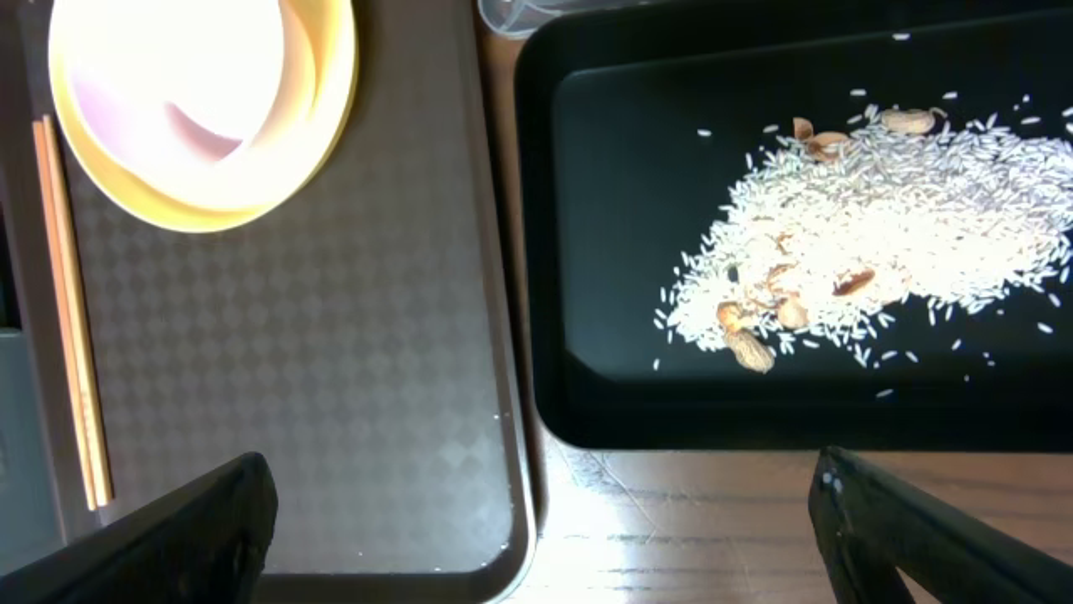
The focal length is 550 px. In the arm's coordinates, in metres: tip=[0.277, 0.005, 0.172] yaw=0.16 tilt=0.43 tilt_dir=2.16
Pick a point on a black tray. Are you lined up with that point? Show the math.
Black tray: pixel (642, 74)
Spot straight below the gripper: (601, 354)
Offset right in the image: about 0.020 m
Offset up in the image: about 0.136 m
Image right, in the arm's axes = (cos(yaw), sin(yaw)) = (cos(0.16), sin(0.16)) = (0.987, 0.159)
Image up, in the arm's axes = (-sin(yaw), cos(yaw)) = (-0.159, 0.987)
Move = offset right * image right + offset up * image up = 0.020 * (0.987, 0.159) + 0.136 * (-0.159, 0.987) = (-0.002, 0.137) m
New position = tip + move = (0.277, 0.005) + (-0.002, 0.137) = (0.275, 0.142) m
Length of the move = sqrt((-0.002)^2 + 0.137^2) = 0.137 m
Lined up (within 0.02 m)? 0.137 >= 0.02, so no
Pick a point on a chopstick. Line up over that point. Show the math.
Chopstick: pixel (51, 168)
Spot straight below the gripper: (601, 354)
Offset right in the image: about -0.331 m
Offset up in the image: about 0.103 m
Image right, in the arm's axes = (cos(yaw), sin(yaw)) = (cos(0.16), sin(0.16)) = (0.987, 0.159)
Image up, in the arm's axes = (-sin(yaw), cos(yaw)) = (-0.159, 0.987)
Move = offset right * image right + offset up * image up = -0.331 * (0.987, 0.159) + 0.103 * (-0.159, 0.987) = (-0.343, 0.049) m
New position = tip + move = (0.277, 0.005) + (-0.343, 0.049) = (-0.066, 0.054) m
Length of the move = sqrt((-0.343)^2 + 0.049^2) = 0.346 m
Lined up before moving (within 0.02 m)? 0.346 >= 0.02, so no
